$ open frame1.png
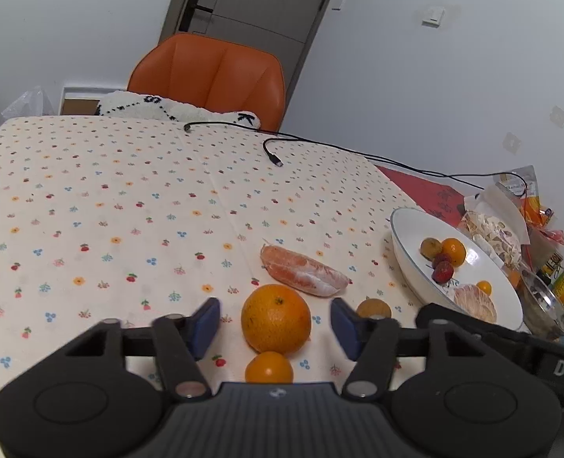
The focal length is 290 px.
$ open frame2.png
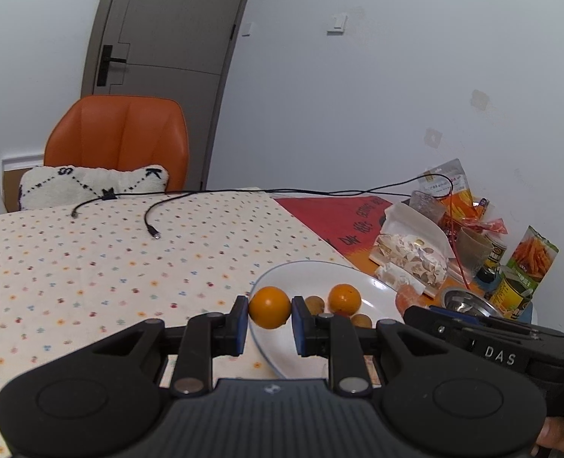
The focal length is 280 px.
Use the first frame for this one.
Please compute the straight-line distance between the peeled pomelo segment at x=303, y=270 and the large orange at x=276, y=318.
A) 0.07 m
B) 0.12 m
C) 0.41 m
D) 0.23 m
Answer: A
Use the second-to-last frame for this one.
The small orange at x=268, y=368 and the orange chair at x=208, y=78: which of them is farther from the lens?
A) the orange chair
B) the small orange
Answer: A
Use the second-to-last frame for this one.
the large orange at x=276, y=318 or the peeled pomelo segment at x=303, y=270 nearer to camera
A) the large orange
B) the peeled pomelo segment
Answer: A
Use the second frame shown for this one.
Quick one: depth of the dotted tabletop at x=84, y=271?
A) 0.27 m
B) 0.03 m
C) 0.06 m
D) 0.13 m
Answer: A
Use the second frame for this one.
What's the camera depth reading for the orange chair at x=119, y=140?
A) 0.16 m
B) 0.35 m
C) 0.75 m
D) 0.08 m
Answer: C
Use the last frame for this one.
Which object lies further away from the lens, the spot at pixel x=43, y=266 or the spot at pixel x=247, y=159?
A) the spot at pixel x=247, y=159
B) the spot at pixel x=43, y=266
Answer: A
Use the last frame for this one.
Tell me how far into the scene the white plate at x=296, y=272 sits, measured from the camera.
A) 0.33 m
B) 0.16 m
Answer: A
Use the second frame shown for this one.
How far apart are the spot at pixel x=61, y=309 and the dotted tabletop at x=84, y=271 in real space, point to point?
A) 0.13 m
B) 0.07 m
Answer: B
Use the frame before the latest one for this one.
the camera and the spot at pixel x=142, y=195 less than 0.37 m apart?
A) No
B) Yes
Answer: B
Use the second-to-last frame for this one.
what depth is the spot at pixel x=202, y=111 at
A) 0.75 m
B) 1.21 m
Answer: A
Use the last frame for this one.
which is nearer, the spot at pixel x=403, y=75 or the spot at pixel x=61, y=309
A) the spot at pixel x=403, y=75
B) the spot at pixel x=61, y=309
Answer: B
